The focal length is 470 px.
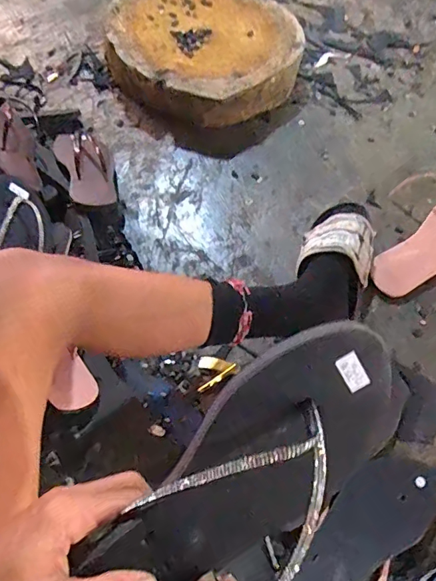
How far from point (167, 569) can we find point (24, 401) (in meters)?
0.23

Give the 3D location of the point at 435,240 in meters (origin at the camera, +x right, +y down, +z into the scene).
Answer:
(0.336, -0.076, 0.719)

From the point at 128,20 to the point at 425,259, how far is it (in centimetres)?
67.0

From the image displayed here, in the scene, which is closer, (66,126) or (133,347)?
(133,347)

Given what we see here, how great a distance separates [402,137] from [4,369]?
2.547 feet

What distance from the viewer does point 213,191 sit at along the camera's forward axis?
0.80 meters

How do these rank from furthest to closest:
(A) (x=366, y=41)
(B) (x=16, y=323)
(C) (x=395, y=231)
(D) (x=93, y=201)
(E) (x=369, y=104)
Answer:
(A) (x=366, y=41), (E) (x=369, y=104), (C) (x=395, y=231), (D) (x=93, y=201), (B) (x=16, y=323)

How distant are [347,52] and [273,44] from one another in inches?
8.35

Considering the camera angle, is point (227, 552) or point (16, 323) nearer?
point (227, 552)

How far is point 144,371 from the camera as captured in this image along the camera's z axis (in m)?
0.64

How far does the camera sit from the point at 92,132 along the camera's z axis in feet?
2.80

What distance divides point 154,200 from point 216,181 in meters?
0.11

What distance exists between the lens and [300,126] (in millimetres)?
878

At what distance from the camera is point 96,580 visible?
0.852ft

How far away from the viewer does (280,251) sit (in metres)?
0.74

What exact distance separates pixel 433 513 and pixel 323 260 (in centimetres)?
34.9

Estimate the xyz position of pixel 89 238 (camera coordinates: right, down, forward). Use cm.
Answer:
(-18.2, -7.2, 67.6)

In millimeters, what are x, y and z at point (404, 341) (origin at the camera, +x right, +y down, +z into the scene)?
(272, 74, 669)

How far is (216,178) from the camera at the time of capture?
0.81m

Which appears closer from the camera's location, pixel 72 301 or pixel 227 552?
pixel 227 552

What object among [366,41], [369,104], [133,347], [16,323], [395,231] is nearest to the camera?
[16,323]

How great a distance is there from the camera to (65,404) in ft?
1.89

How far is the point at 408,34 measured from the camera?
102.6cm
